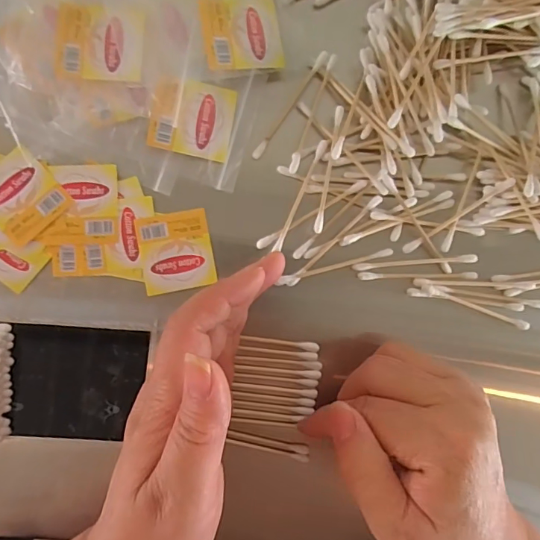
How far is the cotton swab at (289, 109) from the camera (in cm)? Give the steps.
Endpoints: (327, 52), (254, 159)
True size ~ 7.4 cm
Size in the image = sqrt((327 - 254)**2 + (159 - 52)**2) = 130 px
Focal length ~ 450 px
Distance from the camera = focal length * true size / size in the image = 450 * 7.4 / 130 = 25.6 cm
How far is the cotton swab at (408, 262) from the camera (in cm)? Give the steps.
Endpoints: (352, 267), (478, 258)
True size ~ 7.3 cm
Size in the image = sqrt((478 - 352)**2 + (267 - 258)**2) = 126 px
Distance from the camera = focal length * true size / size in the image = 450 * 7.3 / 126 = 26.1 cm
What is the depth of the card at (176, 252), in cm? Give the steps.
Endpoints: (167, 213), (182, 290)
True size ~ 4.4 cm
Size in the image = sqrt((182 - 167)**2 + (290 - 213)**2) = 78 px
Distance from the camera = focal length * true size / size in the image = 450 * 4.4 / 78 = 25.4 cm
